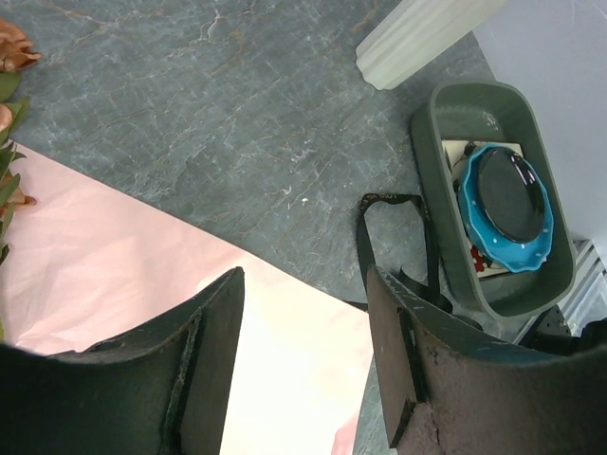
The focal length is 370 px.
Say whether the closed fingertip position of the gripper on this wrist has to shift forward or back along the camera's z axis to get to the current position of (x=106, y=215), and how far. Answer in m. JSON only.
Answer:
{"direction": "forward", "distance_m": 0.194}

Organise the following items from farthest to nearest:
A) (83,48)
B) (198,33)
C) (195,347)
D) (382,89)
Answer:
(382,89) > (198,33) > (83,48) > (195,347)

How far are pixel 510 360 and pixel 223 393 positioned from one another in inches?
3.34

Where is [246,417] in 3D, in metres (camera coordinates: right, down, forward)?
(-0.063, 0.189, 0.369)

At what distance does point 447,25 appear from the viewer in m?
0.416

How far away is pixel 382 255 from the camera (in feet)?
1.610

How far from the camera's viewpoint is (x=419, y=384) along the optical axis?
79 millimetres

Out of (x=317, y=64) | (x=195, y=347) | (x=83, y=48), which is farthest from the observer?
(x=317, y=64)

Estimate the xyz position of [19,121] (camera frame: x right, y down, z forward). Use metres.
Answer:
(-0.255, -0.094, 0.324)

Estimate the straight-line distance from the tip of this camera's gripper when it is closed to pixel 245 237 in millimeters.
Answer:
264

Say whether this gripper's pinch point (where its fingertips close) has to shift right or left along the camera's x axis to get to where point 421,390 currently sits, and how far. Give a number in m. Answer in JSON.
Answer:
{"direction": "right", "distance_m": 0.025}

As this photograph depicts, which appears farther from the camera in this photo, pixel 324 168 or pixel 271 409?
pixel 324 168

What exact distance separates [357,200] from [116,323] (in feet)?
1.011

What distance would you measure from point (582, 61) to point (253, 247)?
642mm

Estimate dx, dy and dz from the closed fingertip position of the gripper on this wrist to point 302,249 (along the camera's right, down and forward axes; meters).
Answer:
(-0.006, 0.006, 0.286)

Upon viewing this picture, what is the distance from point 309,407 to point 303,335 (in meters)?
0.077

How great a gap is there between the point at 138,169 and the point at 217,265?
0.123 metres

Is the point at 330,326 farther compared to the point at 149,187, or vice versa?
the point at 330,326

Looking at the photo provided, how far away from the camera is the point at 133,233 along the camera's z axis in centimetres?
35.1

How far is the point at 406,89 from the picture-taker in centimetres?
56.9

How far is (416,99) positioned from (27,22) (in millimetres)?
491

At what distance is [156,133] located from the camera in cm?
37.8

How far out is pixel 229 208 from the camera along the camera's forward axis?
0.402m

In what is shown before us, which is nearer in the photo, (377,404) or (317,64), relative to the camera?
(377,404)

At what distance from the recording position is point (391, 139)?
53.6 centimetres

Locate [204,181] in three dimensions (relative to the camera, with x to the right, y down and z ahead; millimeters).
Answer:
(-111, -50, 394)

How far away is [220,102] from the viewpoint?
16.48 inches
